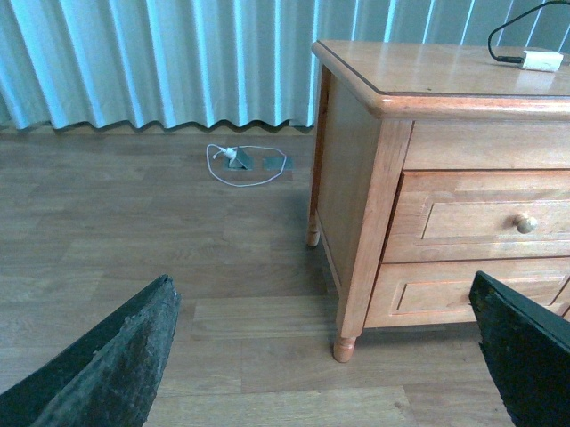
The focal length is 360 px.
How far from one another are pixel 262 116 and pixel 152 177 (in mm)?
570

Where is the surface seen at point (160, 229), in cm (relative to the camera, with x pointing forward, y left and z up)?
(100.9, 35.2, -3.1)

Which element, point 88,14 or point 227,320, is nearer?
point 227,320

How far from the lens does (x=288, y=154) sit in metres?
1.475

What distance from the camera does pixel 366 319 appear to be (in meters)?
0.599

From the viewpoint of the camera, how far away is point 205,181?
1250 mm

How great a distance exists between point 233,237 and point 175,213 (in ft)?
0.709

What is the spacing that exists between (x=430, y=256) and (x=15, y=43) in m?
1.621

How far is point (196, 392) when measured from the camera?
0.622 metres

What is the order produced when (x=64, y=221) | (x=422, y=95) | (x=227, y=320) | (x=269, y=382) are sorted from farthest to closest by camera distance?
(x=64, y=221) → (x=227, y=320) → (x=269, y=382) → (x=422, y=95)

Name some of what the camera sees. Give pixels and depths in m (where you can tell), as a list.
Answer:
- nightstand [357,169]: 0.497 m
- white cord [241,165]
- pale curtain [159,62]: 1.391 m

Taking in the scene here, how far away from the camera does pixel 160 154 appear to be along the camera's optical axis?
1.417 m

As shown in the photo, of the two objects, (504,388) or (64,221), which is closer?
(504,388)

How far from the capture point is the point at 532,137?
0.424 m

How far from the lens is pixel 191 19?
1.319 m

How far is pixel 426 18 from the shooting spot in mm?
1296

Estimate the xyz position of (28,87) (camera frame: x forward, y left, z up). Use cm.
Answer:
(142.2, 103.3, 52.8)

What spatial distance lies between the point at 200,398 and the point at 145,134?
4.187 feet
